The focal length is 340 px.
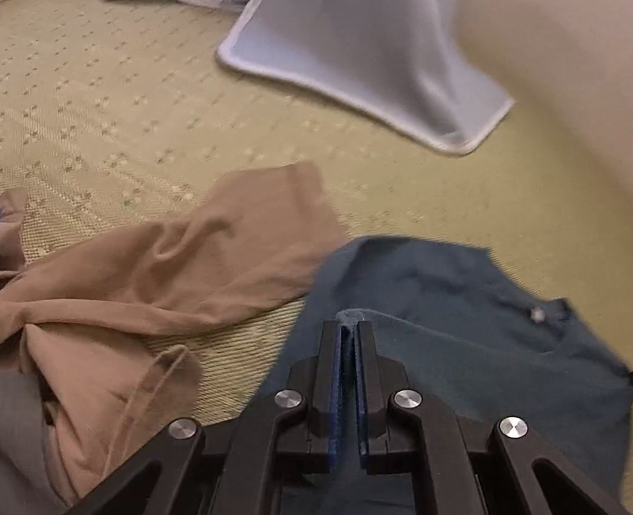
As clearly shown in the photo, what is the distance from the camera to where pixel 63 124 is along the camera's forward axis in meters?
0.218

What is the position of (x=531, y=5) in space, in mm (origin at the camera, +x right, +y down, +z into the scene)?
(537, -647, 559)

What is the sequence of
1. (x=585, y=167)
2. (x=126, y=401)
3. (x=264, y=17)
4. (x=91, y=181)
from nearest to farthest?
1. (x=126, y=401)
2. (x=91, y=181)
3. (x=264, y=17)
4. (x=585, y=167)

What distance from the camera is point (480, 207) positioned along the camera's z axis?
0.362 meters

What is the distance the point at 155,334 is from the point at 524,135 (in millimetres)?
694

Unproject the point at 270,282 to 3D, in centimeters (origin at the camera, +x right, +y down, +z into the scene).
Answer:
(-3.0, 1.7, 21.9)

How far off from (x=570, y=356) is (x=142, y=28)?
0.637 meters

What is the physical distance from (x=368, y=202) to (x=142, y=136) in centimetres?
20.4

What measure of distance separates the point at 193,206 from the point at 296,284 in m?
0.093

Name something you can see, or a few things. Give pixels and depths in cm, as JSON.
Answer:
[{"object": "tan garment", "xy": [140, 282], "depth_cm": 18.1}, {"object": "pale blue blanket", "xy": [361, 16], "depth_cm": 39.0}]

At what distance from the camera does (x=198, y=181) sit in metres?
0.243

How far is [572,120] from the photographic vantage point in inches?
29.84

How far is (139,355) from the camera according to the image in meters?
0.157

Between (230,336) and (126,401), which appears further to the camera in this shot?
(230,336)

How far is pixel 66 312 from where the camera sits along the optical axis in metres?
0.135

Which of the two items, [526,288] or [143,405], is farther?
[526,288]

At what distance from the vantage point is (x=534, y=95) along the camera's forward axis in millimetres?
754

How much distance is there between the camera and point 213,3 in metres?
0.378
